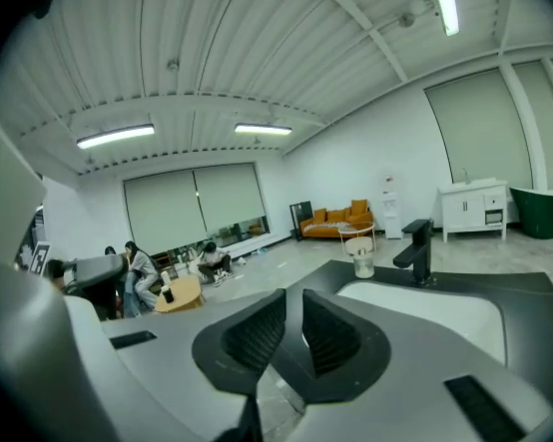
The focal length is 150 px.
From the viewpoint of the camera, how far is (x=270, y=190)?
4692 millimetres

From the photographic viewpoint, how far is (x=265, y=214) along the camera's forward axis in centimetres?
474.2

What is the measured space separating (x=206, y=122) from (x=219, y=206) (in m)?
2.169

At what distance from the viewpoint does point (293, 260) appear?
9.729 ft

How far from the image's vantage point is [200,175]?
12.420 feet

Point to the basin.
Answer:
[440, 304]

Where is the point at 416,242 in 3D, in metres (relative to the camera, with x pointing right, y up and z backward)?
(0.388, -0.065, -0.315)

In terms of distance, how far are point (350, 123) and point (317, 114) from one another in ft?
2.561

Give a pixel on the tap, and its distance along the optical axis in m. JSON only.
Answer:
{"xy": [415, 248], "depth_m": 0.299}

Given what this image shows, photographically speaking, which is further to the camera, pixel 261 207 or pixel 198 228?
pixel 261 207

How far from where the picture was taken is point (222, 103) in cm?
190.5

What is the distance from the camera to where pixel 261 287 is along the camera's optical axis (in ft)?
7.279

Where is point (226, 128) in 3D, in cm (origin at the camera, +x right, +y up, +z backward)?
(-111.0, 195.8, -285.9)

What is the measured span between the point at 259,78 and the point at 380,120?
2.394 m

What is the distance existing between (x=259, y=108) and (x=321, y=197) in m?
2.746

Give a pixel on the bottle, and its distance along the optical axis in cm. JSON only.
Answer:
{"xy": [364, 260], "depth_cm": 47.0}

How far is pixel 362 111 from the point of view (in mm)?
2448

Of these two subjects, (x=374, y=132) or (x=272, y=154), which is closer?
(x=374, y=132)

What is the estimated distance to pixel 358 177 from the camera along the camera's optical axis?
117.95 inches

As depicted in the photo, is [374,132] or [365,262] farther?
[374,132]
